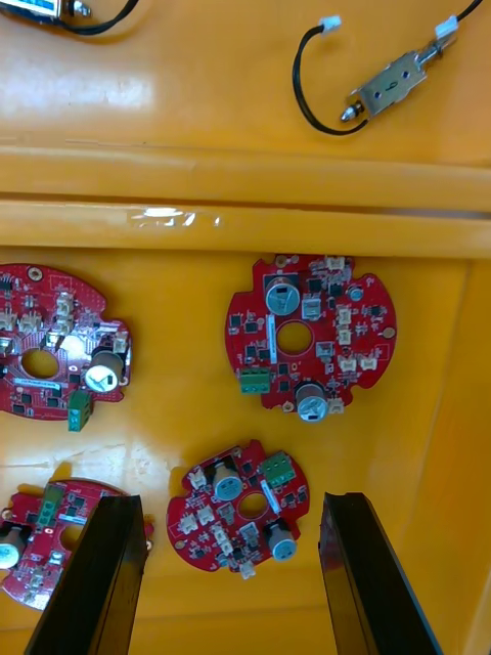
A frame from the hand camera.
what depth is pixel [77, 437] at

22.9 cm

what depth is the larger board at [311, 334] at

21.8 cm

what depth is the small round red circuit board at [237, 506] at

24.6 cm

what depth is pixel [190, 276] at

20.7 cm

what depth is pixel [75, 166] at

12.8 cm

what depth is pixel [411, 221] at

14.5 cm

